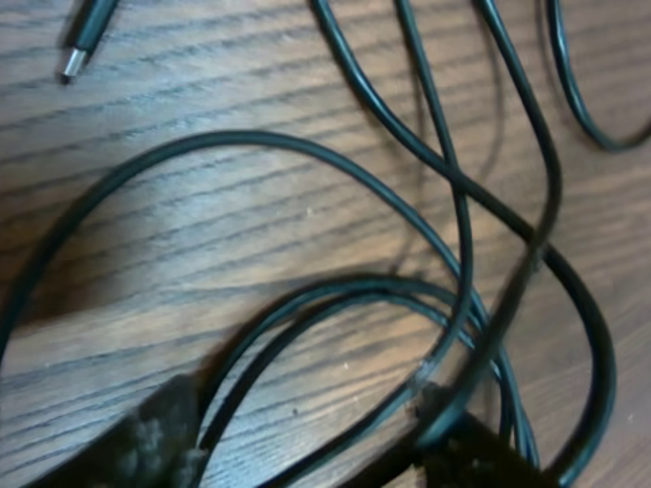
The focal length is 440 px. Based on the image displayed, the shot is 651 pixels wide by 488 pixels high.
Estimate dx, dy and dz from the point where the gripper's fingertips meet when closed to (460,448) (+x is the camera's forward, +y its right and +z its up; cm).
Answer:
(-2.6, 2.5, 0.2)

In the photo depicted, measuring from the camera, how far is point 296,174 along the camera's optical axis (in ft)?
0.45

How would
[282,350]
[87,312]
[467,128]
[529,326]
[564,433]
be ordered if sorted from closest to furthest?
1. [87,312]
2. [282,350]
3. [467,128]
4. [529,326]
5. [564,433]

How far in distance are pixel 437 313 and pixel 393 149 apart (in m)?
0.07

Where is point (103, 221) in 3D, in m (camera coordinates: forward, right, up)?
(0.113, -0.058, 0.006)

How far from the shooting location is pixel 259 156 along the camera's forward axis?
0.13 m

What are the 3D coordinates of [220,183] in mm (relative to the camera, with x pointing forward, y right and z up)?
(127, -31, 17)

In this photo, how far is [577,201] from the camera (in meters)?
0.20

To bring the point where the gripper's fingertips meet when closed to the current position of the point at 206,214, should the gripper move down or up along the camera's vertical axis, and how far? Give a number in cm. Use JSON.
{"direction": "up", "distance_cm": 4.2}

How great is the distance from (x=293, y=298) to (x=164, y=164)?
2.22 inches

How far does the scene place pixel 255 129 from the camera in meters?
0.13

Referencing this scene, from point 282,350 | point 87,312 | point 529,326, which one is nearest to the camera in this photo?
point 87,312

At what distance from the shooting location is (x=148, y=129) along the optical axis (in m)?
0.12

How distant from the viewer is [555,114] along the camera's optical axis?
0.19 meters

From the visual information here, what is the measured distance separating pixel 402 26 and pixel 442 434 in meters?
0.13

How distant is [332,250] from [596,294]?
0.15 meters

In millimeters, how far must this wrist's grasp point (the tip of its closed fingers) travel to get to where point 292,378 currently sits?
53

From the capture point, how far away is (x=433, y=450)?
0.261ft

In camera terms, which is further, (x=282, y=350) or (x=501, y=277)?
(x=501, y=277)

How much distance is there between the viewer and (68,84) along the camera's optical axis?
0.348 feet

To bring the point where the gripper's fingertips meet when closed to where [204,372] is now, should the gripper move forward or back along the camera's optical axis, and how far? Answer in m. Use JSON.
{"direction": "forward", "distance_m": 0.036}

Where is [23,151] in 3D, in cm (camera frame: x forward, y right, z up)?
(10.3, -7.3, 2.2)

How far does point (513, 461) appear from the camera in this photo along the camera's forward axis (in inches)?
2.43

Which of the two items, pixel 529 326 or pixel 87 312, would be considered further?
pixel 529 326

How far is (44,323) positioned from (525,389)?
0.20m

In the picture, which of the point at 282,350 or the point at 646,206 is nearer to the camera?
the point at 282,350

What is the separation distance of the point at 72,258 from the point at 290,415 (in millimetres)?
85
